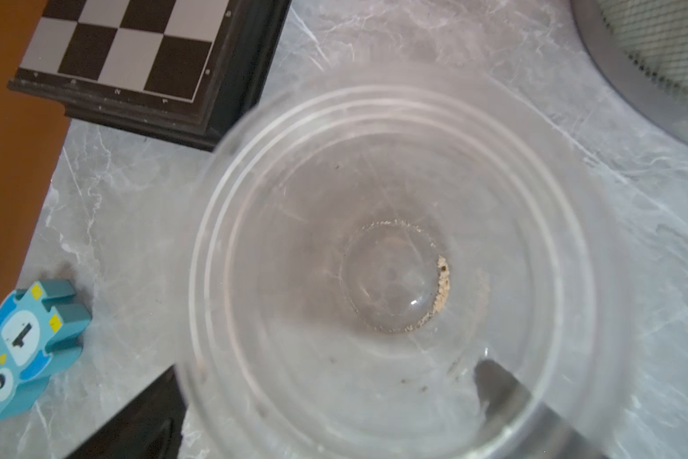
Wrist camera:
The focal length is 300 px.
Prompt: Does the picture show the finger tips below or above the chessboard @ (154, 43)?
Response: In the picture, the finger tips are below the chessboard @ (154, 43).

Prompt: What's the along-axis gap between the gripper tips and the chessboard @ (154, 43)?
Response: 5.6 inches or so.

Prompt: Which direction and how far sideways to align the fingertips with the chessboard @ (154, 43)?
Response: Estimate: 4.3 inches left.

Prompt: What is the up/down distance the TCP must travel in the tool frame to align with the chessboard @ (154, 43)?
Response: The chessboard @ (154, 43) is 3.6 inches up.

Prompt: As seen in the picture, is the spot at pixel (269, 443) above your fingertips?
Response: No.

